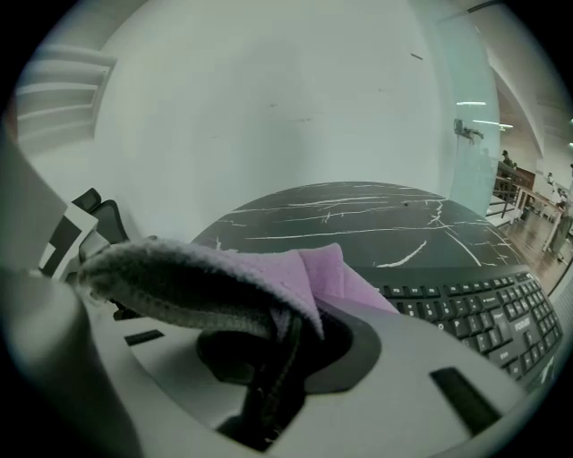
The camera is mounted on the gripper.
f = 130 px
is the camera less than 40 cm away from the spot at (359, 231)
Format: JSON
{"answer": true}

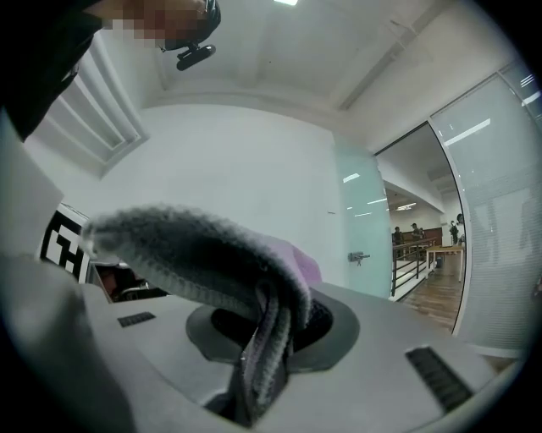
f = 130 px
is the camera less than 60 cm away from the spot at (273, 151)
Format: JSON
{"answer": false}

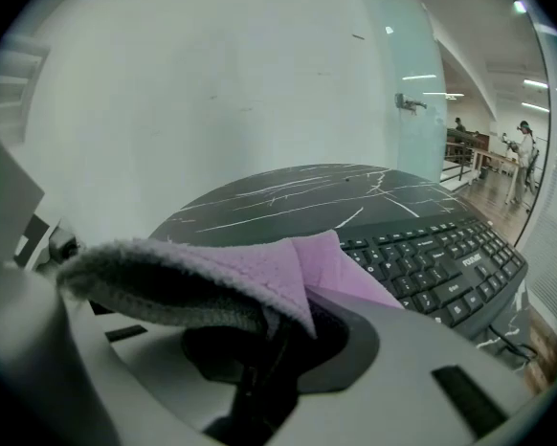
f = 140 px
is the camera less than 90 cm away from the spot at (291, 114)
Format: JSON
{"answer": true}

